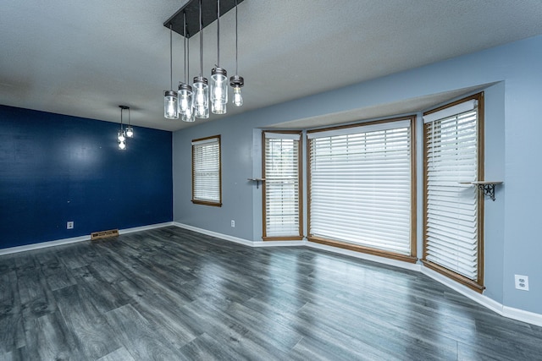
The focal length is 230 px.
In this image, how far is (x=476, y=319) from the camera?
201 cm

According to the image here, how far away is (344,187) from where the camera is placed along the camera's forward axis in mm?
3688

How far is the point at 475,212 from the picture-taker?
2350 mm

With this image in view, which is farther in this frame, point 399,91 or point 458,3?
point 399,91

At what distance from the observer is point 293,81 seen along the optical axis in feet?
9.30

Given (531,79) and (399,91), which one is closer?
(531,79)

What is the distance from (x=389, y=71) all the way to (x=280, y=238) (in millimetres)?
3017

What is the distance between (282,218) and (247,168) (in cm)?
112

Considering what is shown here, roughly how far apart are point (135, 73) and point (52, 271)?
2864mm

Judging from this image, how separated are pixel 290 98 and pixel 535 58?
2.49m

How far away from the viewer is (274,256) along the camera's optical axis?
11.7 ft

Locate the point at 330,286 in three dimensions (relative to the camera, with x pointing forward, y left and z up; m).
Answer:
(2.61, -0.69, -1.22)

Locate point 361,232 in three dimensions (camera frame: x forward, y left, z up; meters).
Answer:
(3.52, -1.40, -0.80)

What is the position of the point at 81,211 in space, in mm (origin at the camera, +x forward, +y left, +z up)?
(4523, 3772, -624)

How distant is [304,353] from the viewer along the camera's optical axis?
1.64 metres

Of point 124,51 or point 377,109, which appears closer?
point 124,51

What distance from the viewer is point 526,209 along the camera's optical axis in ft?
6.45

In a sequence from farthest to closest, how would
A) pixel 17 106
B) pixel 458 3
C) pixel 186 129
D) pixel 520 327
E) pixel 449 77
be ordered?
1. pixel 186 129
2. pixel 17 106
3. pixel 449 77
4. pixel 520 327
5. pixel 458 3

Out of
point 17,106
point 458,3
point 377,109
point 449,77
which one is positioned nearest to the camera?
point 458,3

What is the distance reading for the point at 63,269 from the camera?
3145 mm

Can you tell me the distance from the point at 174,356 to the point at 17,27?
2.77 metres

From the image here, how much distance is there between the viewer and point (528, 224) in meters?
1.96

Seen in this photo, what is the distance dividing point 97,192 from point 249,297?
421 cm
